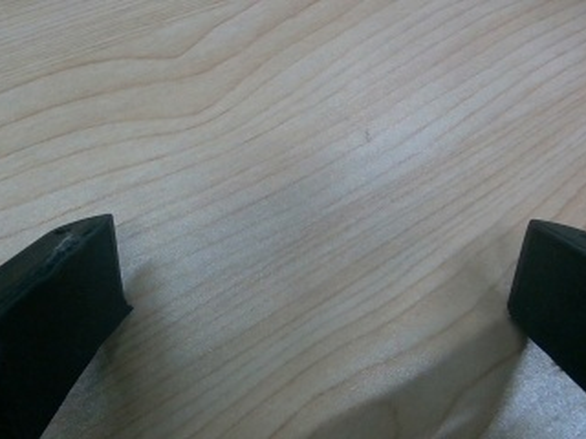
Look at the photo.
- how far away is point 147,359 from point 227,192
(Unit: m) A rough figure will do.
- My estimate is 0.05 metres.
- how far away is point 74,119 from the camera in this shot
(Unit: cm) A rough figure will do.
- Somewhere near 11 centimetres.
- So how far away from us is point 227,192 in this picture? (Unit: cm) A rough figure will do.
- I'd estimate 11 centimetres.
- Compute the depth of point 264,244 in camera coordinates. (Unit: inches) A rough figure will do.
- It's roughly 4 inches from the lens.
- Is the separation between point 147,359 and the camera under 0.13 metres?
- yes
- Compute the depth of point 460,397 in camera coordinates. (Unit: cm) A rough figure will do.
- Its depth is about 9 centimetres.
